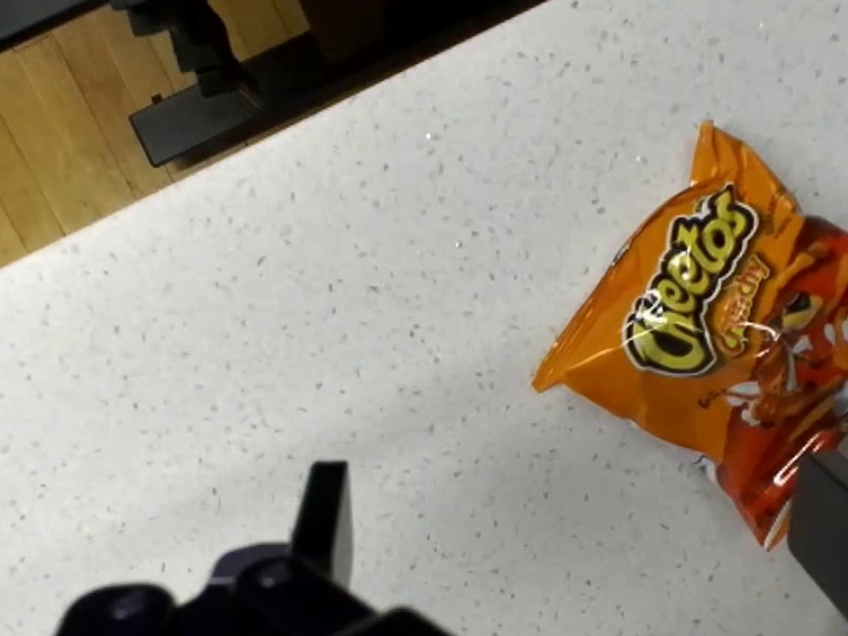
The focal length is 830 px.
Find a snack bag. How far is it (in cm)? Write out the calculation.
Pixel: (748, 319)
Edges: (668, 440), (818, 219)
Apparent size = sqrt((818 - 668)^2 + (440 - 219)^2) = 267 px
Actual size: about 9.4 cm
Distance from the camera = focal length * actual size / apparent size = 830 * 9.4 / 267 = 29.2 cm
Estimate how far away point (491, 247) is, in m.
0.325
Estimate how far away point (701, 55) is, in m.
0.312
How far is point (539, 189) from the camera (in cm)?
32.1
